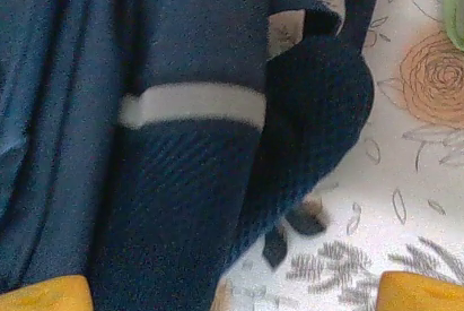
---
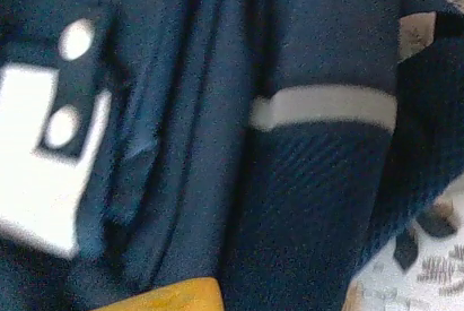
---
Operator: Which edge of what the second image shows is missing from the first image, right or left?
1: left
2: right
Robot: 1
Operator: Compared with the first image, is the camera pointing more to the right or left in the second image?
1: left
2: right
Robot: 1
